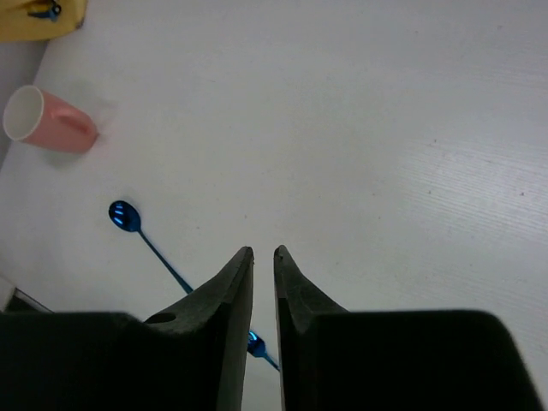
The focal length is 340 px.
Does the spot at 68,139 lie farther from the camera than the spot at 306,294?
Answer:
Yep.
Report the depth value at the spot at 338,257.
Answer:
39.5 cm.
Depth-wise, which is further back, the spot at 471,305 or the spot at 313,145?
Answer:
The spot at 313,145.
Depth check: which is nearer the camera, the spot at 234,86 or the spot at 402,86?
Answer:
The spot at 402,86.
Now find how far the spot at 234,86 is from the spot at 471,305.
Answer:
39.7 cm.
